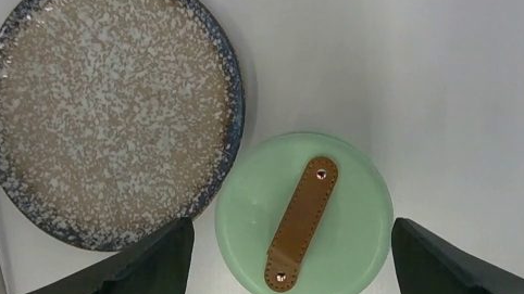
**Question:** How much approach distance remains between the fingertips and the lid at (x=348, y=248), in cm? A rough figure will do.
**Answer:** 4

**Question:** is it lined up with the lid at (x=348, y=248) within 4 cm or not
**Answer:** no

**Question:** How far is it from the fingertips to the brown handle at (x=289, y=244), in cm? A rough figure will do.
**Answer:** 8

